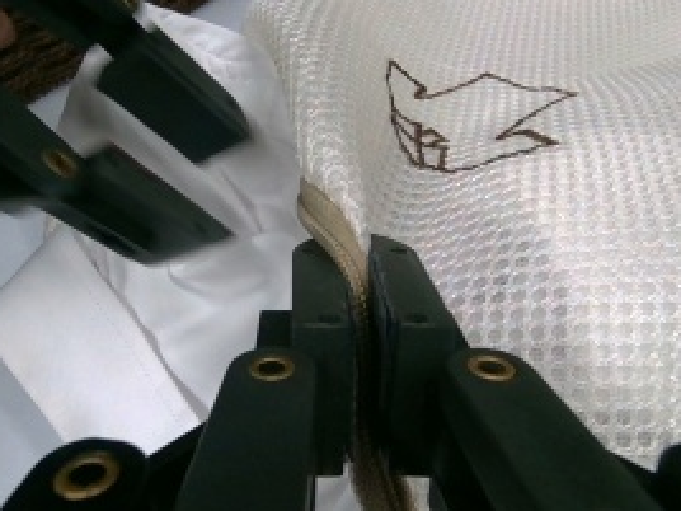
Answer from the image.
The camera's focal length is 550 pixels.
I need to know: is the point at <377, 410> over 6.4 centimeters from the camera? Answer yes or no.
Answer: yes
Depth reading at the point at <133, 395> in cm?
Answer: 18.7 centimeters
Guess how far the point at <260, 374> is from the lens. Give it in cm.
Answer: 7.0 centimeters
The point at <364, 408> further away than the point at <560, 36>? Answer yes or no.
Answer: no
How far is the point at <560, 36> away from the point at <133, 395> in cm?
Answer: 21.1 centimeters
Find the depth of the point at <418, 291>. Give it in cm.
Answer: 8.7 centimeters
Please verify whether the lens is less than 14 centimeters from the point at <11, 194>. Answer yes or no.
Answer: yes
